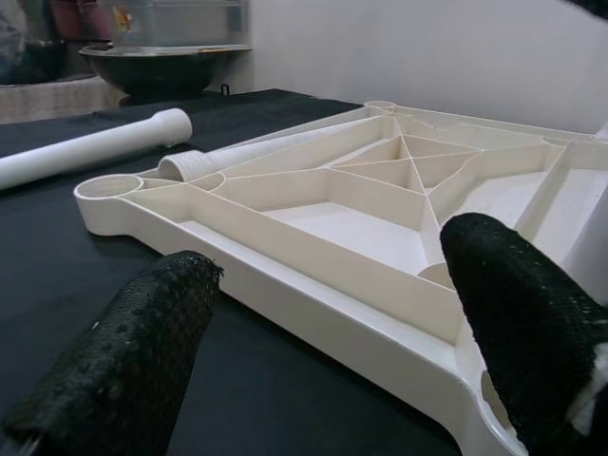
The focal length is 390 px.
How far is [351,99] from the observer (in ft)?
2.71

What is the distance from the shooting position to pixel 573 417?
0.06m

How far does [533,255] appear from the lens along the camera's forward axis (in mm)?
75

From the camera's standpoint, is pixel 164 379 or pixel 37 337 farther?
pixel 37 337

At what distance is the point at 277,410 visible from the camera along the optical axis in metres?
0.19

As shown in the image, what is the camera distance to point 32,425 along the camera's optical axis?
0.164 ft

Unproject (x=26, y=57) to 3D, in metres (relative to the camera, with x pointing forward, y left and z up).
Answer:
(1.019, 0.742, 0.448)

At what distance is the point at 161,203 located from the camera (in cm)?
33.6

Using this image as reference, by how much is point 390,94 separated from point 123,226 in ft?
1.95

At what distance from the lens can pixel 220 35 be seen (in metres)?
0.96

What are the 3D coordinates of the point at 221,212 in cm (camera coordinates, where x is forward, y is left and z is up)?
(32.3, 7.2, 1.2)

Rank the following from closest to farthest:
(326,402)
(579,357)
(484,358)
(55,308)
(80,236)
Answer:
(579,357) < (484,358) < (326,402) < (55,308) < (80,236)

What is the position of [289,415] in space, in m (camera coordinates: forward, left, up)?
(0.188, 0.009, -0.092)

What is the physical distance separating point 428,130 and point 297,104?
307 mm

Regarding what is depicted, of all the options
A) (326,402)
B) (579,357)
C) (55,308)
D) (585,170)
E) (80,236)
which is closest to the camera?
(579,357)

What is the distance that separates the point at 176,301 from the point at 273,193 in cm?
30.1

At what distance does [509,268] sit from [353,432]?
0.455 ft

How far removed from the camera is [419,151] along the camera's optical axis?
0.50 metres

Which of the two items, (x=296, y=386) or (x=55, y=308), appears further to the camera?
(x=55, y=308)

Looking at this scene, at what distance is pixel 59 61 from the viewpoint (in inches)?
42.82

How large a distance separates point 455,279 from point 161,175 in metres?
0.34

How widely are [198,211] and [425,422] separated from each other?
24.3cm

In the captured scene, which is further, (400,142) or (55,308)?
(400,142)
